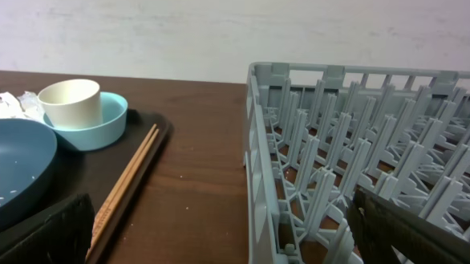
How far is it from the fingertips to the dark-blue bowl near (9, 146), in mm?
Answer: 393
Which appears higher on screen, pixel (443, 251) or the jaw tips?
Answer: the jaw tips
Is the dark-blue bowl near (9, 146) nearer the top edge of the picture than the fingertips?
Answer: yes
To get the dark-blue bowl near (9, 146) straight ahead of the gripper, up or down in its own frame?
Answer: down
